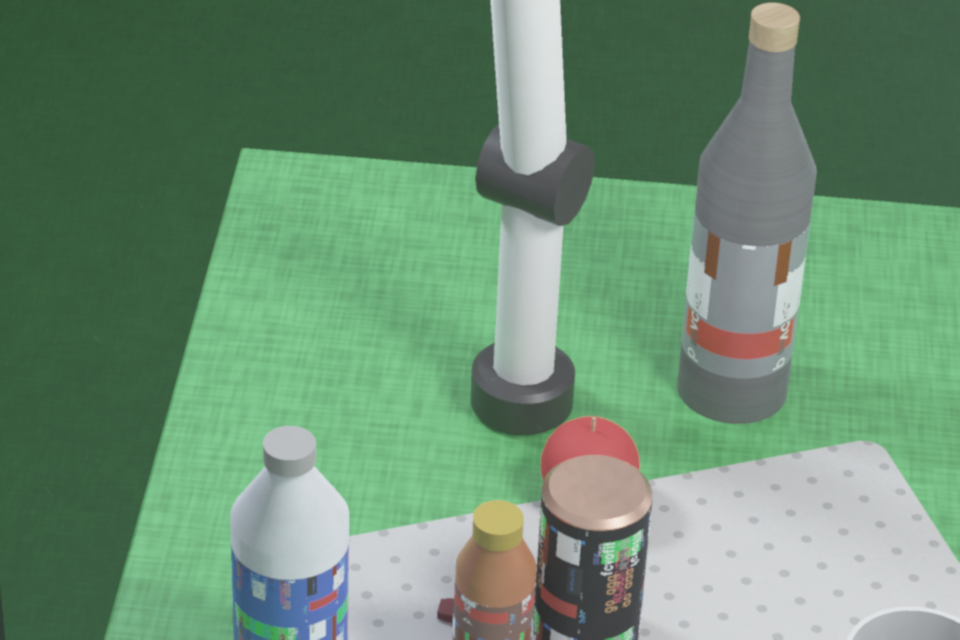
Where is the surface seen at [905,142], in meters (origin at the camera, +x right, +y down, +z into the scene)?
(0.542, -0.226, 3.662)

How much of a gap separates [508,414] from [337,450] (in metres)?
0.116

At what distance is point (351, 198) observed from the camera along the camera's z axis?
2137 mm

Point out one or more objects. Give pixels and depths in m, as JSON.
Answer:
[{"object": "bottle", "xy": [495, 577], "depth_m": 1.683}]

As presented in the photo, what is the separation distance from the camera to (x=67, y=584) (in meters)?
2.969

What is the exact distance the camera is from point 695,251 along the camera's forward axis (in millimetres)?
1891

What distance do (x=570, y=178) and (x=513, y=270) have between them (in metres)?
0.083

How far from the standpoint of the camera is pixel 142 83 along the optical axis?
12.156 feet

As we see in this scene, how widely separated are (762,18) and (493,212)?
394mm

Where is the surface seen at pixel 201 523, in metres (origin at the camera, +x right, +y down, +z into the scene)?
(-0.179, 0.131, 1.850)

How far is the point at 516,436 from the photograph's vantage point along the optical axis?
193.0 cm

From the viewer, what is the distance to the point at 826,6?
12.839 ft

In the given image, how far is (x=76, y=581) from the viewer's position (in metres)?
2.973

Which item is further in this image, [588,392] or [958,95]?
[958,95]

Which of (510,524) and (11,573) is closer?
(510,524)

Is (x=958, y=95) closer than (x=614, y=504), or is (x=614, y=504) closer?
(x=614, y=504)

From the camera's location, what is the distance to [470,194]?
214.7cm

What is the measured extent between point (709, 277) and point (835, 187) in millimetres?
1723
